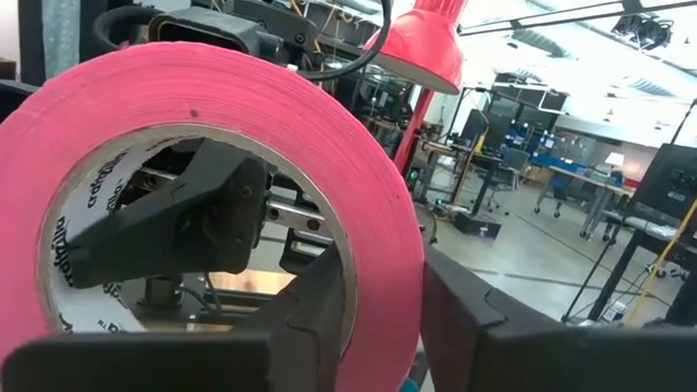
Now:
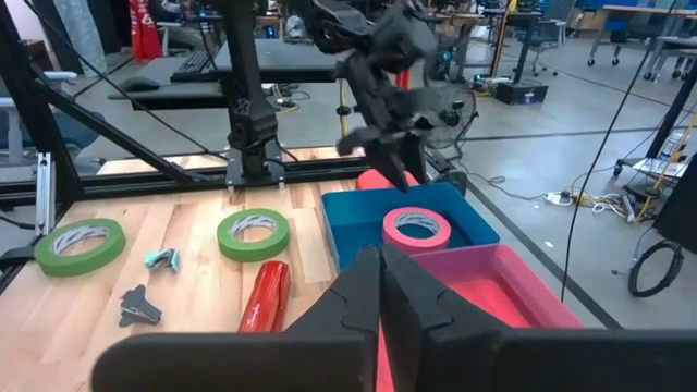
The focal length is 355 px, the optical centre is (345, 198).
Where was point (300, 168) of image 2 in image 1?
[223, 301]
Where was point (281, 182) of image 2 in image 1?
[191, 322]
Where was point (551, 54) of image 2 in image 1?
[505, 196]
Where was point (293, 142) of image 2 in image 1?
hidden
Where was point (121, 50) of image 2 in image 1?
hidden
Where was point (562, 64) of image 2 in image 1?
[513, 206]
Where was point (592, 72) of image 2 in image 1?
[538, 219]
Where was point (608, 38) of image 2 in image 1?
[551, 193]
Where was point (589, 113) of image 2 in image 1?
[534, 259]
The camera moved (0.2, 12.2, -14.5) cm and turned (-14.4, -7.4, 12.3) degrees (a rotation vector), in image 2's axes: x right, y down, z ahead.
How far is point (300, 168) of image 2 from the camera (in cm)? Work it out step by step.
Match in image 1: (223, 301)
Lens distortion: small
Without the rotation = (223, 301) rotated by (14.4, 7.4, -12.3) degrees = (290, 225)
Parallax in y = 225 − 168 = 57 px
Pixels from centre = 225 − 198 = 27 px
Depth = (focal length × move down − pixels from centre × move ahead) / parallax = (355 × 12.2 − 27 × (-14.5)) / 57 = (4331 − (-391.5)) / 57 = 4722.5 / 57 = 82.9 cm
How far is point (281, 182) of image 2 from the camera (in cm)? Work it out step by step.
Match in image 1: (191, 322)
Lens distortion: small
Without the rotation = (191, 322) rotated by (14.4, 7.4, -12.3) degrees = (268, 248)
Parallax in y = 248 − 182 = 66 px
Pixels from centre = 248 − 198 = 50 px
Depth = (focal length × move down − pixels from centre × move ahead) / parallax = (355 × 12.2 − 50 × (-14.5)) / 66 = (4331 − (-725)) / 66 = 5056 / 66 = 76.6 cm
